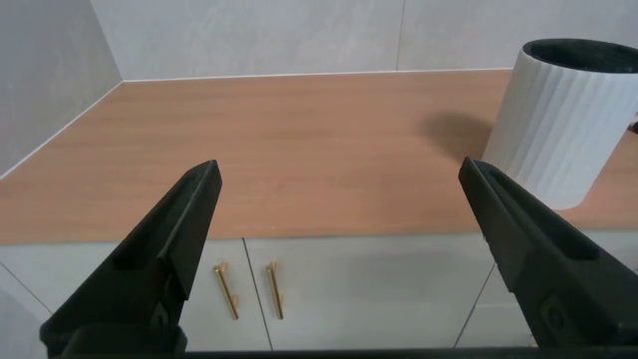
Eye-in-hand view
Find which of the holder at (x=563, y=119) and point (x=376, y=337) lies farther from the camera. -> Point (x=376, y=337) is further away.
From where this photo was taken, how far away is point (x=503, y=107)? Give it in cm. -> It's about 45.9 cm away.
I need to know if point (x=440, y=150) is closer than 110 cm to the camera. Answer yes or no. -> Yes
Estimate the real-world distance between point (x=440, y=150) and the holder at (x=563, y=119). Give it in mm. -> approx 219 mm
